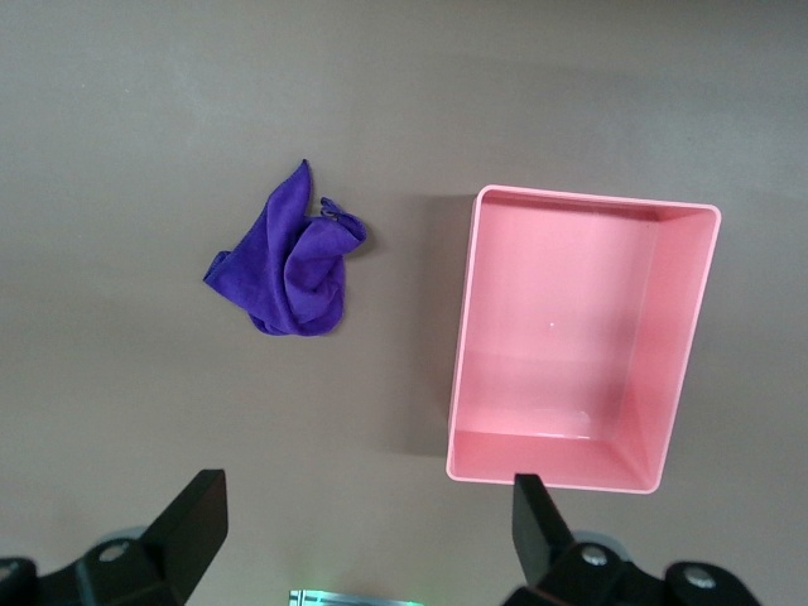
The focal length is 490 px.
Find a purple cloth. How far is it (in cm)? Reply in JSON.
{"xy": [282, 274], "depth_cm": 55.7}
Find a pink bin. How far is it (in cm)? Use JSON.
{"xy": [582, 299], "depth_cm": 60.1}
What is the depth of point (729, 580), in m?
0.09
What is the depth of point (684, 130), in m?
0.55
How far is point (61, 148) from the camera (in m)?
0.56
